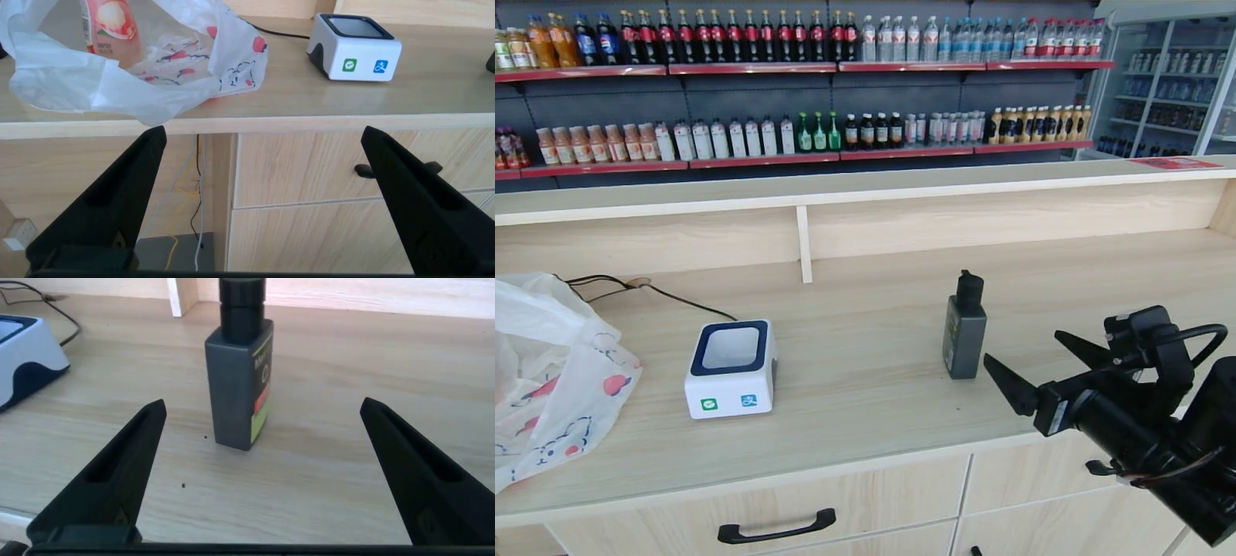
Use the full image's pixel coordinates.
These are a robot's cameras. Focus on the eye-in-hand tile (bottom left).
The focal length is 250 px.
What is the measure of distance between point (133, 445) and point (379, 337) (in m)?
0.432

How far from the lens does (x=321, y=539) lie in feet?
0.559

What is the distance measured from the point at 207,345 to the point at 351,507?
0.518ft

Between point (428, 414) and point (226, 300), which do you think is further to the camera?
point (428, 414)

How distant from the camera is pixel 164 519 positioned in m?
0.184

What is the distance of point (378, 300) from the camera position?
1.568ft

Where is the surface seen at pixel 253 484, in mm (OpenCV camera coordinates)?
(6, 56, 205)

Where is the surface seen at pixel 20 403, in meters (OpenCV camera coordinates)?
(-0.258, -0.015, 0.288)

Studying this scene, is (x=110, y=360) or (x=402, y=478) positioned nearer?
(x=402, y=478)

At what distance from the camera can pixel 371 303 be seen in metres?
0.485

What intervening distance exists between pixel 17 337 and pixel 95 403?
0.106 meters

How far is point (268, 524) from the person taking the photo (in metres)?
0.180

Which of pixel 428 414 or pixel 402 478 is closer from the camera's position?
pixel 402 478

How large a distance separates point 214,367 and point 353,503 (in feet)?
0.478

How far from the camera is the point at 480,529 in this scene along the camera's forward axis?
0.062 metres

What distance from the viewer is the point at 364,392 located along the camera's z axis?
11.79 inches

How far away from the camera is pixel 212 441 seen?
0.241m

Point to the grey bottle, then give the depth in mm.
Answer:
(241,377), 180 mm
